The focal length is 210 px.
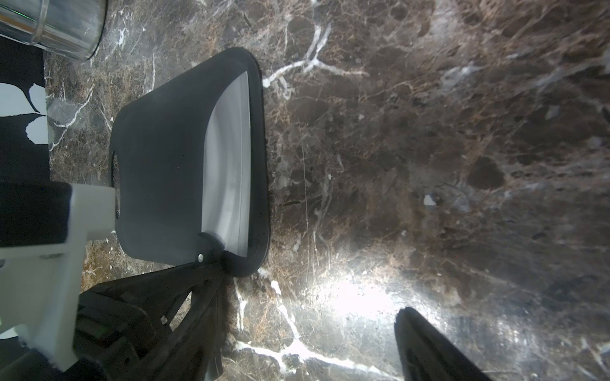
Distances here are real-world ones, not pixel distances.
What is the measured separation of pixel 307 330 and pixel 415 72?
18.6 cm

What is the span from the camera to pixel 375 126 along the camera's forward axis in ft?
0.449

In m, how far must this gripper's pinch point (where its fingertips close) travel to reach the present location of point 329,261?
0.066

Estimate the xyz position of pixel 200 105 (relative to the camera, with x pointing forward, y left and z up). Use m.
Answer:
(0.202, 0.096, 0.077)

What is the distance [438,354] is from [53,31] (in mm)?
551

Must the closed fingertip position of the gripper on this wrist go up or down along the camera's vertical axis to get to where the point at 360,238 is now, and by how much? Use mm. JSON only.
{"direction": "up", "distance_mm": 22}

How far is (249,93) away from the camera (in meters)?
0.179

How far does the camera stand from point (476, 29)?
0.363 ft

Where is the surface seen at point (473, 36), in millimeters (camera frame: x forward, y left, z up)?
(111, -90, 76)

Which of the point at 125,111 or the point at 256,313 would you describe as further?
the point at 125,111

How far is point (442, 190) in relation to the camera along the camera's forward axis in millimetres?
122

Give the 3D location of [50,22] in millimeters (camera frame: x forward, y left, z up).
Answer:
(313, 368, 235)

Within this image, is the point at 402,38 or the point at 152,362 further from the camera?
the point at 402,38

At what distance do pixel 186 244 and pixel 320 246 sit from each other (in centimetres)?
15.7

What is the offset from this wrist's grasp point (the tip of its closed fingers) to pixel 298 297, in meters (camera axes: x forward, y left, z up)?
(0.078, 0.004, -0.028)

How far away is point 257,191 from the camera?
0.598ft

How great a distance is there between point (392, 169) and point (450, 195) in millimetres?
34

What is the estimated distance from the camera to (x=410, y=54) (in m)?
0.125

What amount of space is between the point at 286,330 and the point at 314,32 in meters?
0.220

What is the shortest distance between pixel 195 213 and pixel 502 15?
259mm

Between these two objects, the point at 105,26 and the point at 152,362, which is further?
the point at 105,26

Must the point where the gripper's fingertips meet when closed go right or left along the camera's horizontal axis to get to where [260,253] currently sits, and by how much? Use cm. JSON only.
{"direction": "left", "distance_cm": 3.6}

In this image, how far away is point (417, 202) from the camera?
0.128 meters

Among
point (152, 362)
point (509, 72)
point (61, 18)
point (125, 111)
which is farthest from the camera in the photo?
point (61, 18)

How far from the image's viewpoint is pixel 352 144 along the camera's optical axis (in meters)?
0.144

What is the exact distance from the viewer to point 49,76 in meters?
0.422

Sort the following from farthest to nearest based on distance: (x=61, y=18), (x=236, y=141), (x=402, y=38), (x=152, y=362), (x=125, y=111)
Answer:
1. (x=61, y=18)
2. (x=125, y=111)
3. (x=236, y=141)
4. (x=402, y=38)
5. (x=152, y=362)
